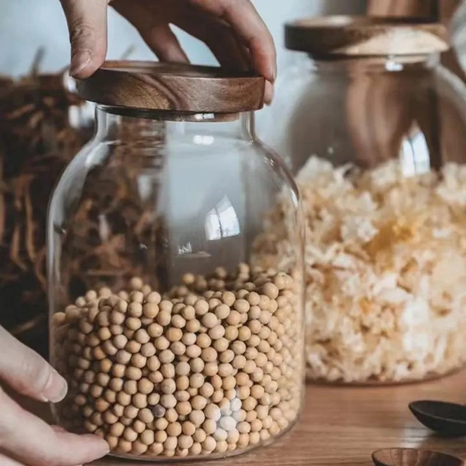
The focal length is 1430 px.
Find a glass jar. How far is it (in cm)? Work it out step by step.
Location: (174, 269)
Edges: (164, 65), (184, 457)
Size in pixels = sqrt((184 - 164)^2 + (457 - 65)^2) = 393 px
Physical size ≈ 18.0 cm
Depth = focal length * physical size / size in pixels = 1430 * 18.0 / 393 = 65.5 cm
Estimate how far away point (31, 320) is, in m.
0.748
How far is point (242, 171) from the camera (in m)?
0.687
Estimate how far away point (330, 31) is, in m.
0.719
